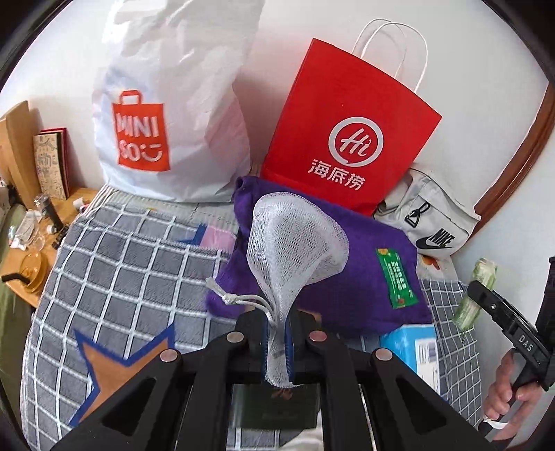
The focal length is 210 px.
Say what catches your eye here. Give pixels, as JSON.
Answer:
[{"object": "purple towel", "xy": [350, 265]}, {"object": "mesh pouch", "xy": [295, 250]}]

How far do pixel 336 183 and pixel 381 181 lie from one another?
0.08 metres

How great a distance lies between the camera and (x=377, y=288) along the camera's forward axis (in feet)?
1.06

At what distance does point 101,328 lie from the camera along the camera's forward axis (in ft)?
0.54

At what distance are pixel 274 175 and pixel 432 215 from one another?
336 millimetres

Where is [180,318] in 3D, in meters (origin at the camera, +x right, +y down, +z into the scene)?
(-0.104, 0.086, 0.210)

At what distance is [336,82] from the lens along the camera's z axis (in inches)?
8.02

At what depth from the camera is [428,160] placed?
39.0cm

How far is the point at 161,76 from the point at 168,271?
21.6 cm

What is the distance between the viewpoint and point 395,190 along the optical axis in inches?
14.69

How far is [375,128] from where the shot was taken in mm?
245

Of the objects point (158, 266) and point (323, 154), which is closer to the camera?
point (158, 266)

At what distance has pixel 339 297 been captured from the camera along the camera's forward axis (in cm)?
28.7

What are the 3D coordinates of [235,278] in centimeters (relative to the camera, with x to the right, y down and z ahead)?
(-4.1, 3.9, 22.1)

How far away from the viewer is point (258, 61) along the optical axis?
0.860 feet

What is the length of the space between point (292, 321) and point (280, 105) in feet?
1.18

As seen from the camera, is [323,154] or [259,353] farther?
[323,154]

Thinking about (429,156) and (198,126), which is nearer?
(198,126)
